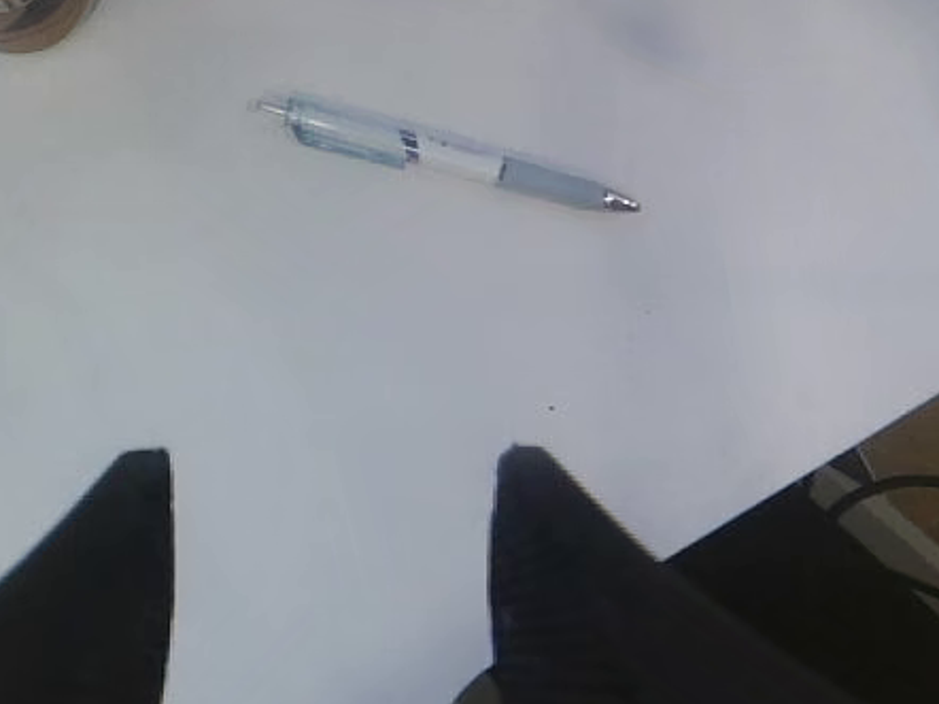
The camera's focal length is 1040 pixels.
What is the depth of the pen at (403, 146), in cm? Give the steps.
Actual size ≈ 15.2 cm
Endpoints: (253, 106), (638, 209)
Apparent size = √((638 − 253)² + (209 − 106)²) = 399 px
Distance from the camera = focal length × actual size / apparent size = 1040 × 15.2 / 399 = 39.6 cm
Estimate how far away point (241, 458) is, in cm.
38.5
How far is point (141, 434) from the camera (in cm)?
38.3
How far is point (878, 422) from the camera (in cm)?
40.6
